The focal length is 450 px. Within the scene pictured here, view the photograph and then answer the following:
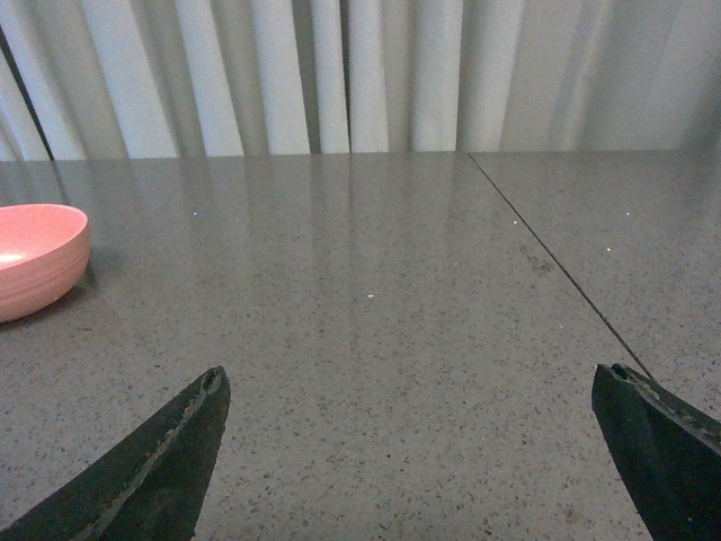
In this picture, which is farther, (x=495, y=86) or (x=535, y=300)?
(x=495, y=86)

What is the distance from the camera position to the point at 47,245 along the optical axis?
1.259ft

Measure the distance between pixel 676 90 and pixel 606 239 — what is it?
1.454 ft

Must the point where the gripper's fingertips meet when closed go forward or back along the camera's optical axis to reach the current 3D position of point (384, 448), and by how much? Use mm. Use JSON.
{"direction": "forward", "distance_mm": 131}

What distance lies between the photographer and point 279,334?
0.315m

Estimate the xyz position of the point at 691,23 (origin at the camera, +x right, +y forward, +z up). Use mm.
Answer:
(485, 654, 372)

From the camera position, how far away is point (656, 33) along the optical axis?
662mm

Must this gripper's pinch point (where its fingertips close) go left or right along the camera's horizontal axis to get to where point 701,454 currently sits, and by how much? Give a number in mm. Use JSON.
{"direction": "right", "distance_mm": 47}

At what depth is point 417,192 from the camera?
564 mm

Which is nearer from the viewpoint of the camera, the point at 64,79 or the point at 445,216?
the point at 445,216

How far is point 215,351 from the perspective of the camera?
299 millimetres

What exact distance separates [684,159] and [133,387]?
2.627 ft

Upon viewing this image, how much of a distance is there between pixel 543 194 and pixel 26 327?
1.772 ft

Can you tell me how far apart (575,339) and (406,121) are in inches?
20.30

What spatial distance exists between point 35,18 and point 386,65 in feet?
1.624

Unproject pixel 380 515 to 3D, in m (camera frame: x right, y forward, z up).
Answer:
(0.009, 0.200, -0.108)

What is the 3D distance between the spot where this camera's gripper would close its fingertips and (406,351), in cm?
20.1

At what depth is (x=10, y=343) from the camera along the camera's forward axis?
1.004 feet

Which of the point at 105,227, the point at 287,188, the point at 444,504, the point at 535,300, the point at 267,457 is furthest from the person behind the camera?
the point at 287,188

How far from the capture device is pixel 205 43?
2.051ft

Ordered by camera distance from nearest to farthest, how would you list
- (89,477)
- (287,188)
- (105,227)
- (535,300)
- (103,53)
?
1. (89,477)
2. (535,300)
3. (105,227)
4. (287,188)
5. (103,53)

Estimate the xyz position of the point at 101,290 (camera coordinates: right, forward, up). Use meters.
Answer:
(-0.212, 0.365, -0.012)

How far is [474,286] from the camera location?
368 mm

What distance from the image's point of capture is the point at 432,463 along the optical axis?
222 millimetres

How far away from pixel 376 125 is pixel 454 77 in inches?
5.38

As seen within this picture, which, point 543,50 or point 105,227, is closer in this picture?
point 105,227

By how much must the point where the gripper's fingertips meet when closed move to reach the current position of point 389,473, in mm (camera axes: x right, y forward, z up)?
(6, 118, -74)
